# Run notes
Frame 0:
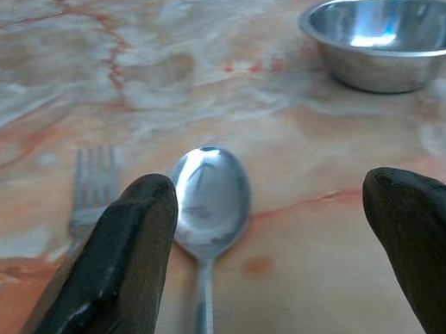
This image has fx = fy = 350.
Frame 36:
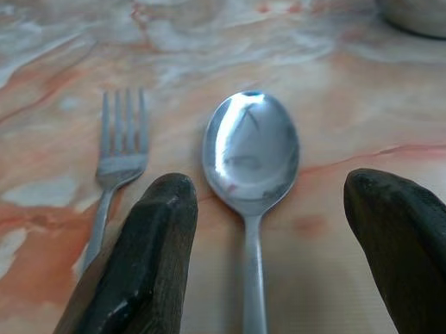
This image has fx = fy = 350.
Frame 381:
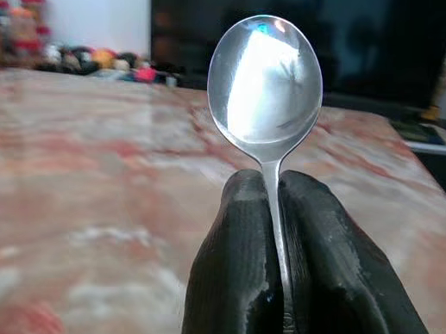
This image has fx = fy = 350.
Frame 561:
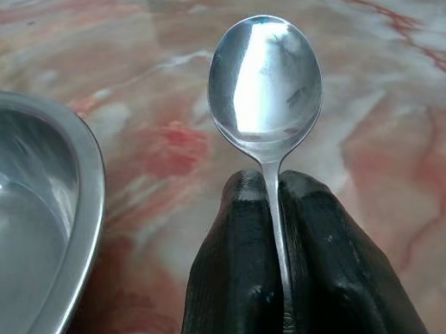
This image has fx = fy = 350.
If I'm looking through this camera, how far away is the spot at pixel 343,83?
201 mm
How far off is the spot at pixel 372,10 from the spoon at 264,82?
203 mm
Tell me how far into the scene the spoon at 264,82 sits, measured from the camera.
121 mm
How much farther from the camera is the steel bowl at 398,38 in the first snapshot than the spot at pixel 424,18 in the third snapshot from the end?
63 mm
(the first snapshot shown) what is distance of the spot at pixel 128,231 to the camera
68 mm
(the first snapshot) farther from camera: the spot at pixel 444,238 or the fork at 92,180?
the fork at 92,180
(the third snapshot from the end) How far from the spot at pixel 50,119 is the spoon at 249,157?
118 mm
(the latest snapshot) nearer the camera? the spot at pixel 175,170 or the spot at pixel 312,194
the spot at pixel 312,194
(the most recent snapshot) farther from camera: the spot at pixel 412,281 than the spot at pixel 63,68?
no
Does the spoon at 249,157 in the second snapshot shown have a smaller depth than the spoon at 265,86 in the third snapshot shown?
no
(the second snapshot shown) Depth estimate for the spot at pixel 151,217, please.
72 mm
